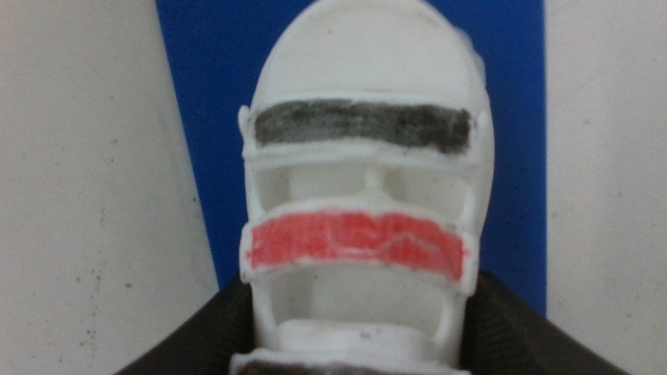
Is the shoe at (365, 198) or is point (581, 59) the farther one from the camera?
point (581, 59)
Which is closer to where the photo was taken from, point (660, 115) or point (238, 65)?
point (238, 65)
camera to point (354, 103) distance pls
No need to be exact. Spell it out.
four inches
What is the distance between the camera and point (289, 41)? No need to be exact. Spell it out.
four inches
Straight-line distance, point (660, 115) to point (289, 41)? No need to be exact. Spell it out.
five inches
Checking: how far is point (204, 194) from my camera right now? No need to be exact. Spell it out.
five inches
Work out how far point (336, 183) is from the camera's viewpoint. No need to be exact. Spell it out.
four inches
